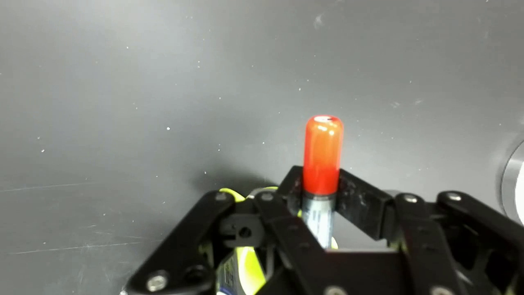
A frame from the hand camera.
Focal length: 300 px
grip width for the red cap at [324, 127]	1.7cm
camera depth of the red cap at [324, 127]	13.9cm
